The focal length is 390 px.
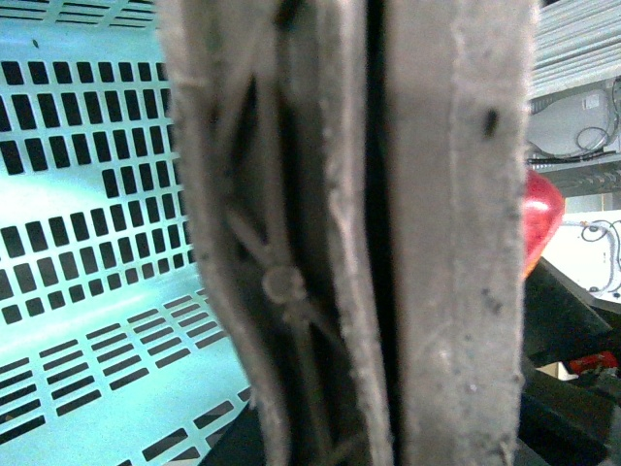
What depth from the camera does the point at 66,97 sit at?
4.14 inches

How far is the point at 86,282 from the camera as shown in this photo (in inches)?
4.64

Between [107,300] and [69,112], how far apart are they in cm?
5.7

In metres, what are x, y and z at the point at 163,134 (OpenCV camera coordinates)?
(-0.047, -0.033, 0.124)

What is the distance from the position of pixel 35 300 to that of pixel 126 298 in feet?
0.08

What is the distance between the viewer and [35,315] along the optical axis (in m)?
0.11

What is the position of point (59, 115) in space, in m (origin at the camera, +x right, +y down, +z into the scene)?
(-0.069, -0.034, 0.105)

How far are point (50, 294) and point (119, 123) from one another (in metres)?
0.05

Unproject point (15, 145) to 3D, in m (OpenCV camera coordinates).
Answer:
(-0.078, -0.024, 0.101)

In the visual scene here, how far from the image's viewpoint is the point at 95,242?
11.7 centimetres

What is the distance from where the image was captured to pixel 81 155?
0.11m

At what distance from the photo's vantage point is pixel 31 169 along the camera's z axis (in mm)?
104

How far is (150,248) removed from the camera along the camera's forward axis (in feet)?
0.42

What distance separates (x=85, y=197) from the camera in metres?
0.11

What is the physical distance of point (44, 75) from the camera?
0.10 m
